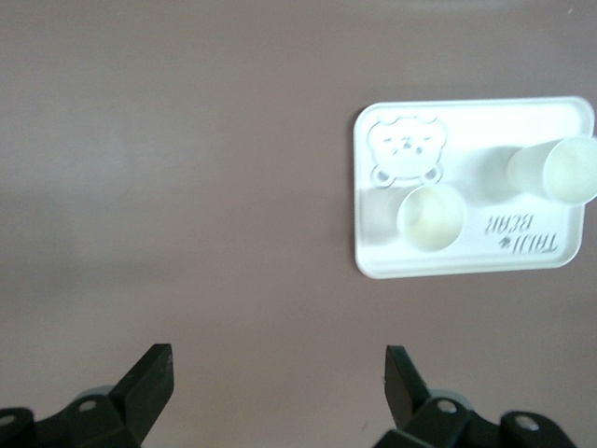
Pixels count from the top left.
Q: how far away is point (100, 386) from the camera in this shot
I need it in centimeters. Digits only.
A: 49.5
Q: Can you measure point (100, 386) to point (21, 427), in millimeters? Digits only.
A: 478
